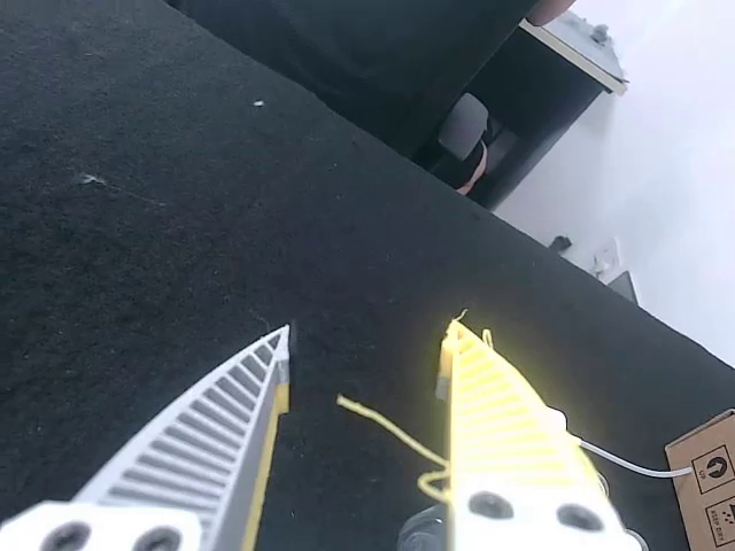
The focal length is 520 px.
How far does the surface at (x=637, y=495) sit from the surface at (x=132, y=304)? Roughly is fine.

Around 29 cm.

please estimate depth for the surface at (x=28, y=43)
Roughly is fine.

Around 30 cm.

Which has the larger distance to the camera, the surface at (x=132, y=304) or the surface at (x=365, y=285)?

The surface at (x=365, y=285).

Am I right that the surface at (x=645, y=295) is closer to the camera than the surface at (x=357, y=363), or not? Yes or no?

No.

Estimate depth: the surface at (x=98, y=266). Roughly is fine.

Around 23 cm.

